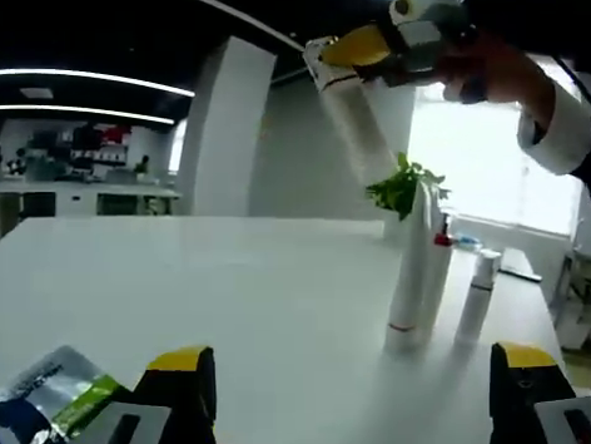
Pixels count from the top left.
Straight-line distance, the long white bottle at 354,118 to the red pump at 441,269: 0.211 meters.
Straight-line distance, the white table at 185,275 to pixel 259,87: 3.221 meters.
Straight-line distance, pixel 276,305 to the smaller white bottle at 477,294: 0.258 meters.
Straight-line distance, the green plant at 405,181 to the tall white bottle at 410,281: 0.845 meters.
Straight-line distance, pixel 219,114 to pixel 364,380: 3.093 meters.
